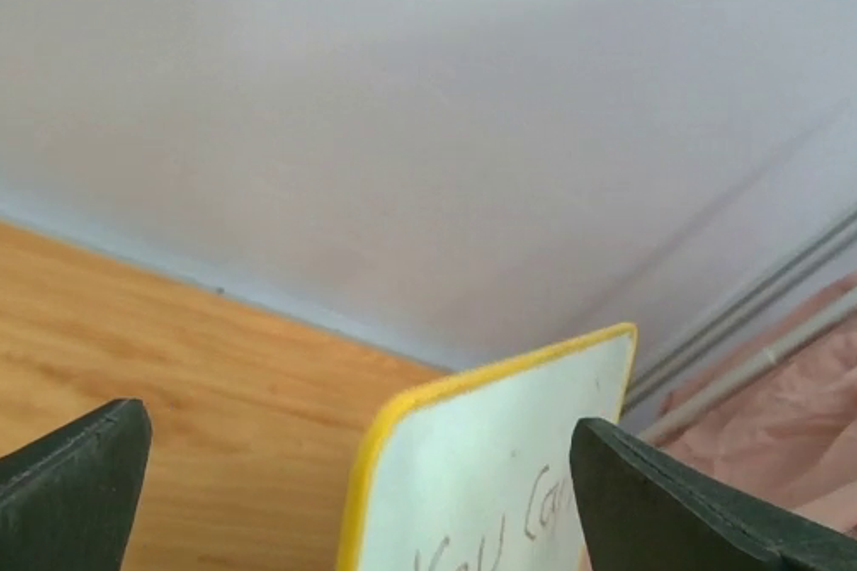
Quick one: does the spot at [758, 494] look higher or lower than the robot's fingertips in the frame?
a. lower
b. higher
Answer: a.
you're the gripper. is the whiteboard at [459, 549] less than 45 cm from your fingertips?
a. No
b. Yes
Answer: b.
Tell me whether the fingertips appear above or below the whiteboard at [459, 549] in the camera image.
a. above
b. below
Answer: a.
